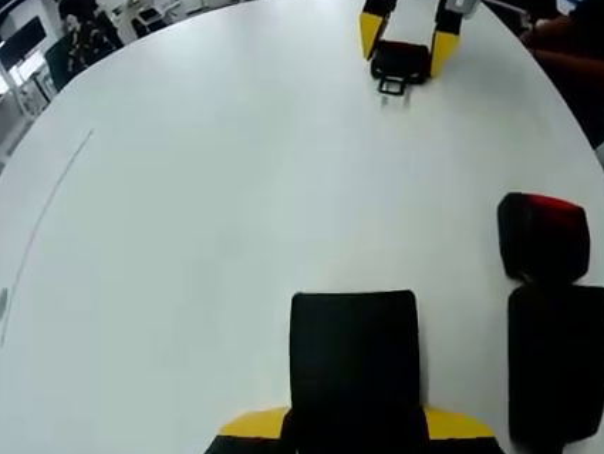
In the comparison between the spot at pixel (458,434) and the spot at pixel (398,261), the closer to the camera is the spot at pixel (458,434).
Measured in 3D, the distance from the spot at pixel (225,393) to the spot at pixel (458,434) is 108 millimeters.
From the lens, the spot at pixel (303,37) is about 322 millimeters away.
